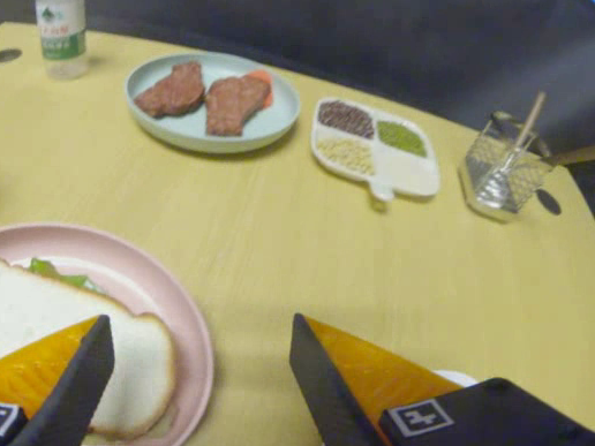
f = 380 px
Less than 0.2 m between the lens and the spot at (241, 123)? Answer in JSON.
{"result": false}
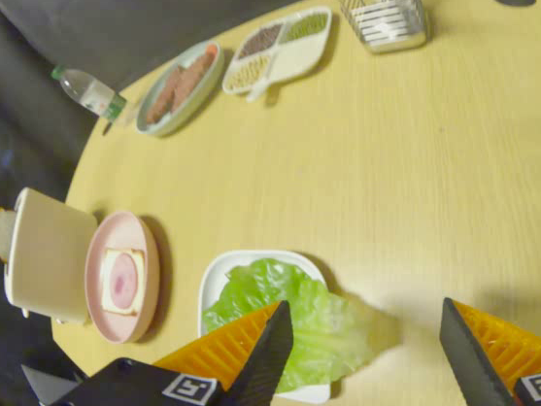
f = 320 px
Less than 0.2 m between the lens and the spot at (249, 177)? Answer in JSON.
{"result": false}
